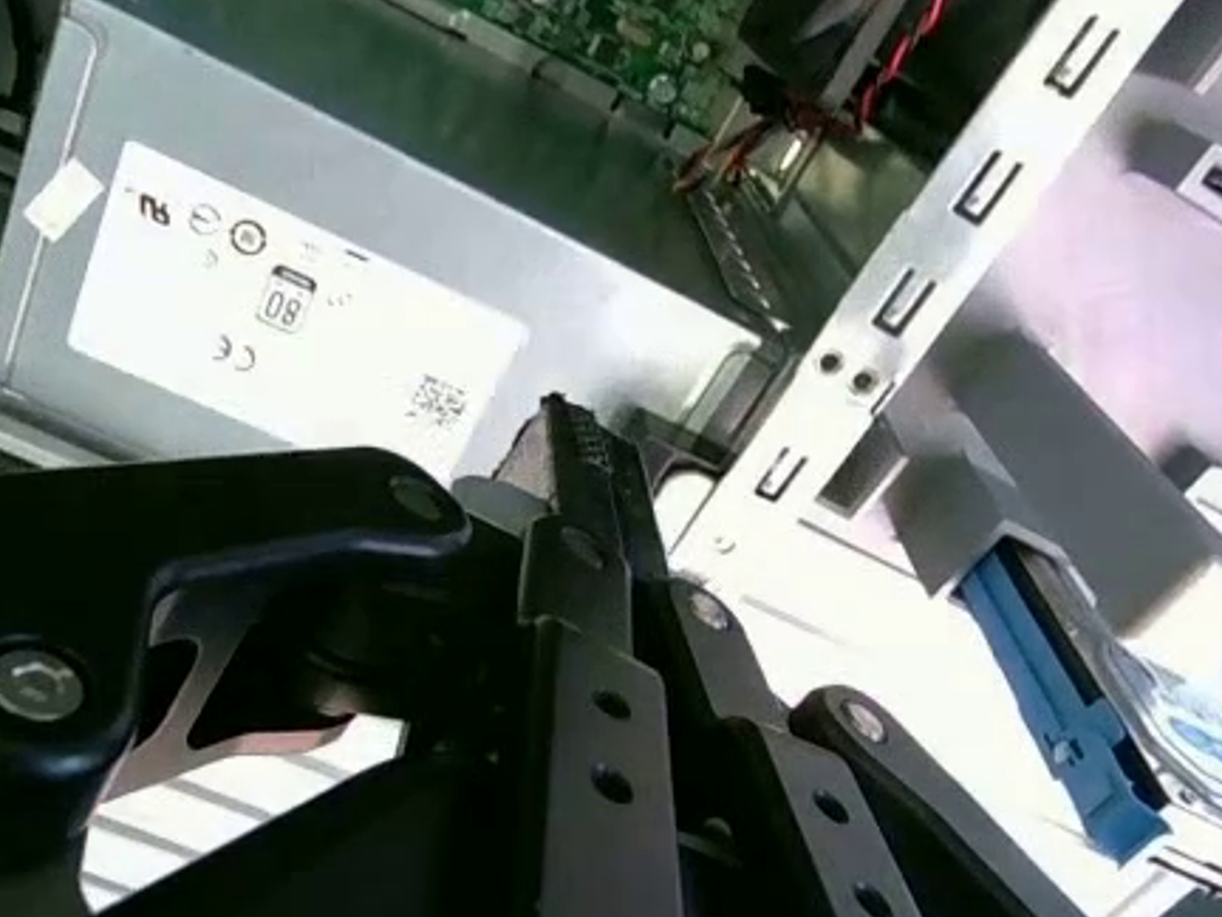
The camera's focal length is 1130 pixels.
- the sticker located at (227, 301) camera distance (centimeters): 21
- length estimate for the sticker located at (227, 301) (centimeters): 8
